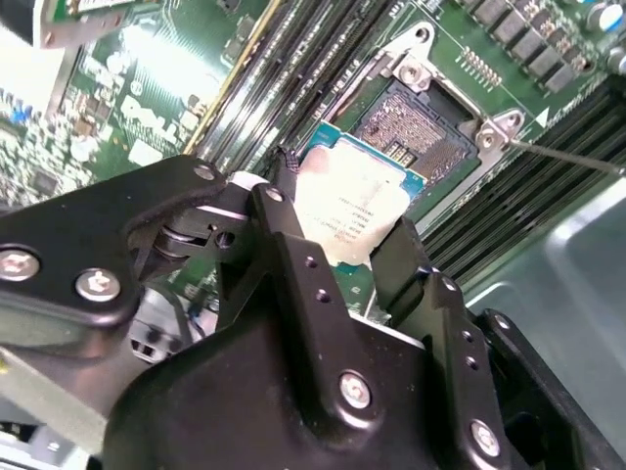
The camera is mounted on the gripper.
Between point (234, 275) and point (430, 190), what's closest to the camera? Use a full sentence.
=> In the depth comparison of point (234, 275) and point (430, 190), the closer one is point (234, 275).
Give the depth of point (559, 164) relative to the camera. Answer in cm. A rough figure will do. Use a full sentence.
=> The distance between the lens and point (559, 164) is 18cm.
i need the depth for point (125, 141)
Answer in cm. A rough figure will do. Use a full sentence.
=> In camera coordinates, point (125, 141) has a depth of 18cm.
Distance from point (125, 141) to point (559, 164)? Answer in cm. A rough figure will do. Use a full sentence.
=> The actual distance between point (559, 164) and point (125, 141) is close to 20cm.
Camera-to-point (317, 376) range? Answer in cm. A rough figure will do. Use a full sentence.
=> The distance from the camera to point (317, 376) is 6cm.
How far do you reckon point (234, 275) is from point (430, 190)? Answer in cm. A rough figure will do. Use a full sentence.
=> The distance separating point (234, 275) and point (430, 190) is roughly 11cm.
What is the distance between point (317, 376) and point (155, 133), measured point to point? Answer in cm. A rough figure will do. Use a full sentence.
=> The estimated distance from point (155, 133) to point (317, 376) is 15cm.
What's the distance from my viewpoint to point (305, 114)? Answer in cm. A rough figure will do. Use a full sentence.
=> The camera is separated from point (305, 114) by 17cm.
